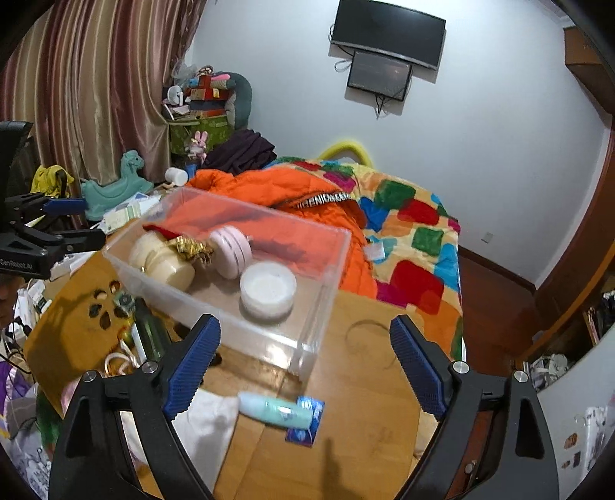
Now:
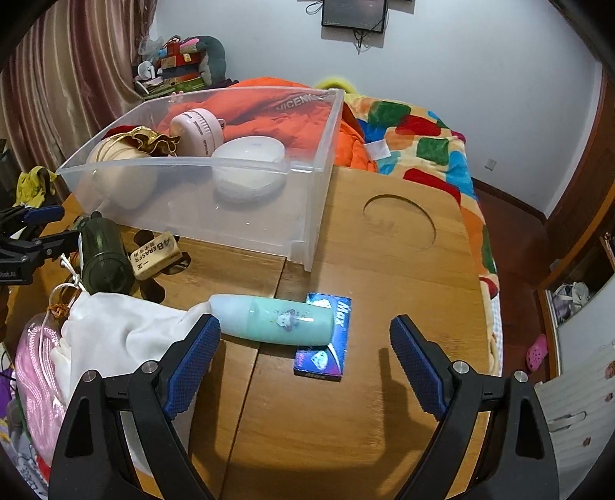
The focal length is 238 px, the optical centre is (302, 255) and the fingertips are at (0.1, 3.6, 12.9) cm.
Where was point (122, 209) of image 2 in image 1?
[161, 301]
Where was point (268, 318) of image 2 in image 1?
[275, 411]
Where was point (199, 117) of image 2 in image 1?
[232, 239]
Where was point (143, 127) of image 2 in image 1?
[184, 238]
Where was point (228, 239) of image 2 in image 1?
[251, 352]
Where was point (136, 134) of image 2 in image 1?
[179, 245]
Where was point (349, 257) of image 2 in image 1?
[330, 370]
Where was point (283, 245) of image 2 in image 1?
[286, 361]
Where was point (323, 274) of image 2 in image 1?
[310, 382]
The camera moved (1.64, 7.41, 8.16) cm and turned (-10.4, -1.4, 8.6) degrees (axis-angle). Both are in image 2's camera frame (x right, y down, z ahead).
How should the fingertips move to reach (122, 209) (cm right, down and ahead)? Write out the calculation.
In image 1: (161, 301)
Lens distortion: too large to triangulate
Depth by eye ≈ 15.5 cm
Right of the camera ≈ -15.2 cm
Down from the camera ≈ -3.9 cm
Offset = (right, down, depth) - fingertips = (-15.2, -3.9, 15.5) - (0.1, 3.6, 12.9) = (-15.3, -7.5, 2.6) cm
Between the fingers? no
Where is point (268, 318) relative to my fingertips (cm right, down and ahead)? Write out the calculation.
In image 1: (275, 411)
Lens distortion: too large to triangulate
Depth by eye ≈ 11.9 cm
Right of the camera = (x - centre x) · depth / focal length = (268 - 302) · 11.9 / 238 = -1.7 cm
Down from the camera = (y - centre y) · depth / focal length = (318 - 255) · 11.9 / 238 = 3.2 cm
Offset = (right, down, depth) - fingertips = (-1.7, 3.2, 11.9) - (0.1, 3.6, 12.9) = (-1.8, -0.4, -1.0) cm
Between the fingers? yes
